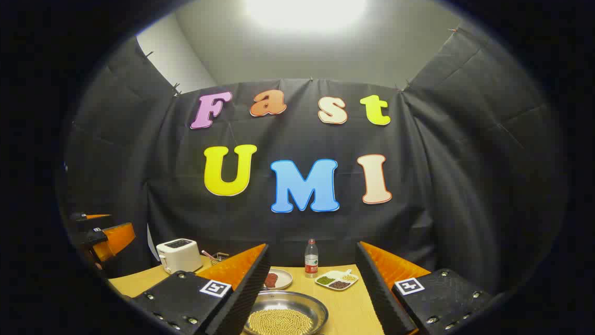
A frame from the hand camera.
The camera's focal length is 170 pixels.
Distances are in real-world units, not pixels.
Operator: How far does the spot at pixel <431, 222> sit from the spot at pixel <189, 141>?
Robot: 154.8 cm
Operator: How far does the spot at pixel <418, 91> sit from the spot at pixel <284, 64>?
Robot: 178.2 cm
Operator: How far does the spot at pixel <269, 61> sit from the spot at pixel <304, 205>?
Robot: 215.5 cm
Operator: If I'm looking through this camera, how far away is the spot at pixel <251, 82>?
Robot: 111.4 cm
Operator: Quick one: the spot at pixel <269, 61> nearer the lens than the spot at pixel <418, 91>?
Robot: no
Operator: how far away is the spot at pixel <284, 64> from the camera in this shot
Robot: 188.2 cm
